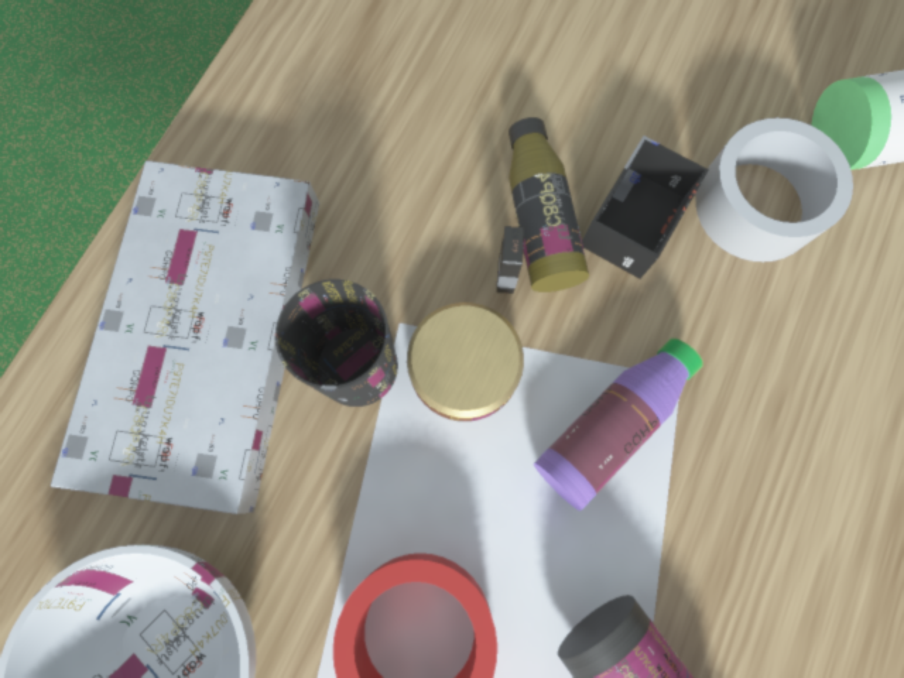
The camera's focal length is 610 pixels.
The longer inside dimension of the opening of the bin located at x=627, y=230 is 7.9 cm.
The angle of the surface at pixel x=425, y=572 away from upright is 90°.
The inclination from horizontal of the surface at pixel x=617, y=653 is 1°.
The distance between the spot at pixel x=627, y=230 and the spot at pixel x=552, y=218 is 8.0 cm.
